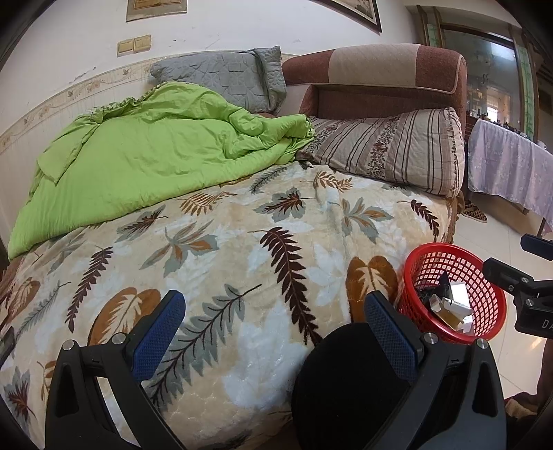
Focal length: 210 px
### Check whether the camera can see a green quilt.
Yes.

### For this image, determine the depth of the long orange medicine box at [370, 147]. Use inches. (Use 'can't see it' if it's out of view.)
can't see it

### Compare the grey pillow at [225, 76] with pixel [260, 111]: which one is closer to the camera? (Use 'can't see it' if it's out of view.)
The grey pillow at [225, 76].

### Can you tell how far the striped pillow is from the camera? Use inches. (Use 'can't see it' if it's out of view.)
About 21.7in.

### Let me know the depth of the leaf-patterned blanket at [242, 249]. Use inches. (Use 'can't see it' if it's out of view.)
About 13.7in.

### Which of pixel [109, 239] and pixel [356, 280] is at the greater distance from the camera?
Pixel [109, 239].

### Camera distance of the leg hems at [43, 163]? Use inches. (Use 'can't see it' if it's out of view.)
can't see it

